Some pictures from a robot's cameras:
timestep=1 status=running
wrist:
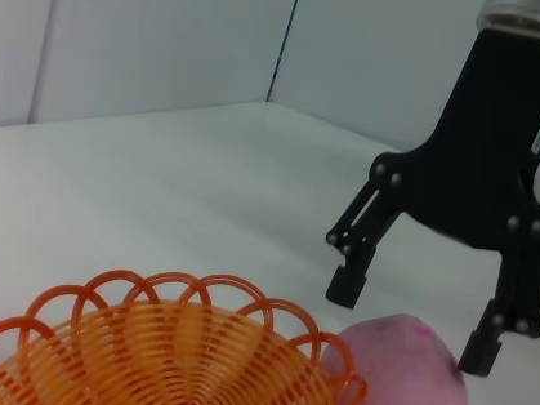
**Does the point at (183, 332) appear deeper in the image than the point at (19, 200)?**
Nope.

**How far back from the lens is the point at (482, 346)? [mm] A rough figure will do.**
325 millimeters.

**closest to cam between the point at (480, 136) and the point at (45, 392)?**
The point at (45, 392).

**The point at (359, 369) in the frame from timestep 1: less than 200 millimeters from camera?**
Nope.

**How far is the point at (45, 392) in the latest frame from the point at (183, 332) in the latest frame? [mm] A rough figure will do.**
71 millimeters.

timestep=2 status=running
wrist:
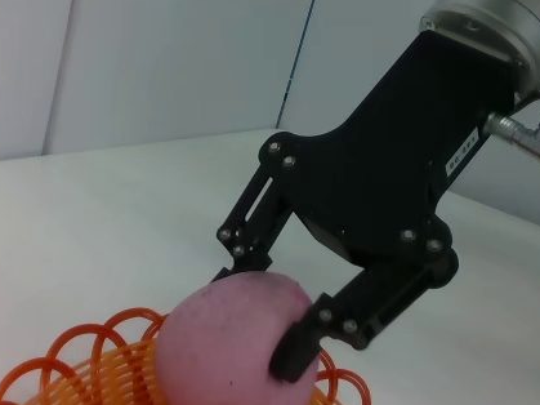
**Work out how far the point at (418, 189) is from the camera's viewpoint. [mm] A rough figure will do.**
246 millimeters.

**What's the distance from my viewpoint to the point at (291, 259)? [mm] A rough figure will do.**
534 millimeters.

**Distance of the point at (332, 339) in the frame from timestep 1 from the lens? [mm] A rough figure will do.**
318 millimeters.

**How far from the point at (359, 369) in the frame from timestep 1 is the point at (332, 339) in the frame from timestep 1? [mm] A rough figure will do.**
17 millimeters.

